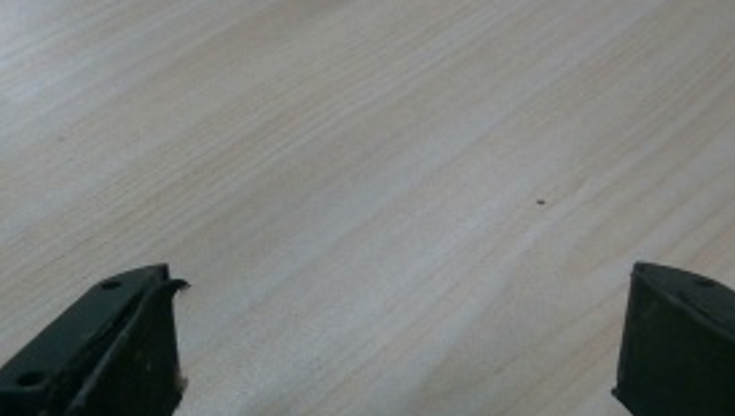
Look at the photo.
Prompt: Using depth, how far is the spot at pixel (253,84) from the spot at pixel (406,371)?
(A) 5 centimeters
(B) 10 centimeters
Response: B

Prompt: Which one is closer up, the spot at pixel (68,258) or the spot at pixel (690,358)?
(A) the spot at pixel (690,358)
(B) the spot at pixel (68,258)
Response: A

Prompt: How far is the spot at pixel (406,371) from me, looking through this camera?
(A) 13 centimeters
(B) 23 centimeters
(C) 7 centimeters
(D) 4 centimeters
Response: A

Prompt: the spot at pixel (291,344) further than 20 centimeters from cam
(A) No
(B) Yes
Response: A

